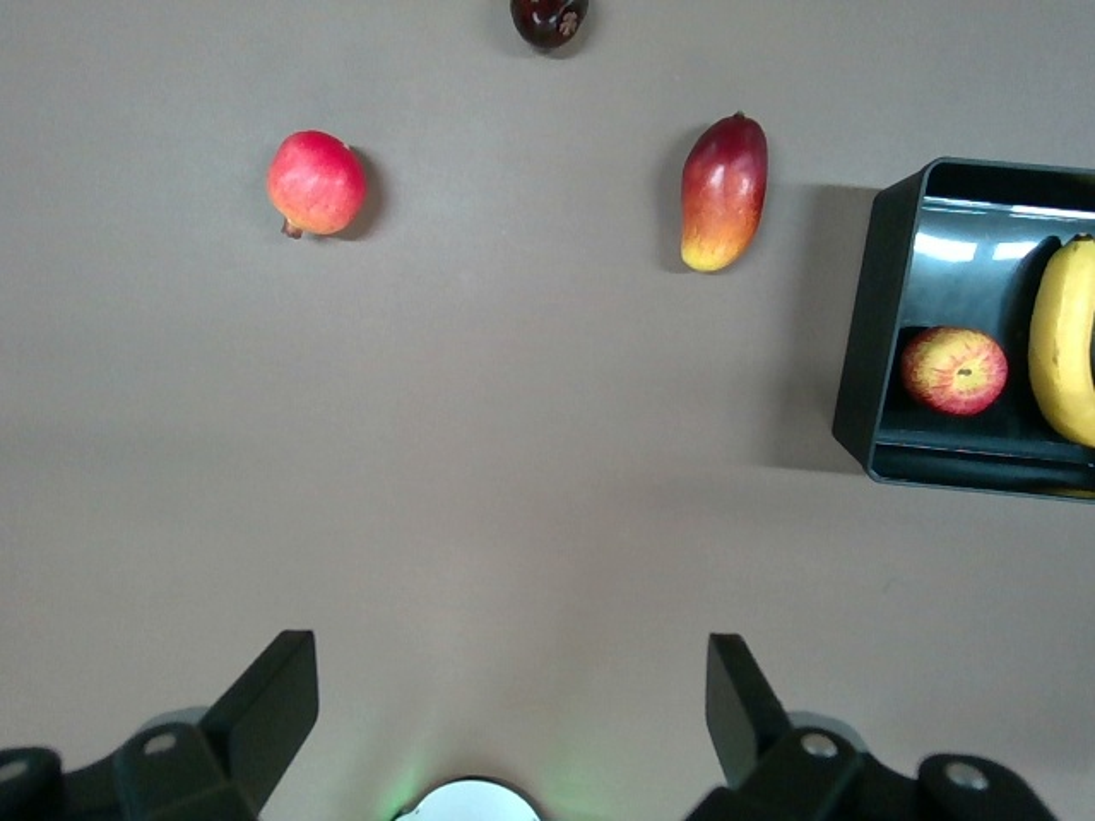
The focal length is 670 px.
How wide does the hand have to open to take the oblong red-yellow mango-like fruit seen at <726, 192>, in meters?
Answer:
roughly 0.066 m
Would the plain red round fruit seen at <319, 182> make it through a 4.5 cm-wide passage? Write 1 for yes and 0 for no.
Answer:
0
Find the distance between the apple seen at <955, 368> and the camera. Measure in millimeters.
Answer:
roughly 527 mm
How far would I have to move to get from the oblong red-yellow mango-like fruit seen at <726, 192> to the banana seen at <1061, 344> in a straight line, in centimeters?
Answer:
roughly 31.1 cm
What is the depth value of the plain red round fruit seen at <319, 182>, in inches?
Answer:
roughly 20.4 in
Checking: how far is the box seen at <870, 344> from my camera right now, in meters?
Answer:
roughly 0.537 m
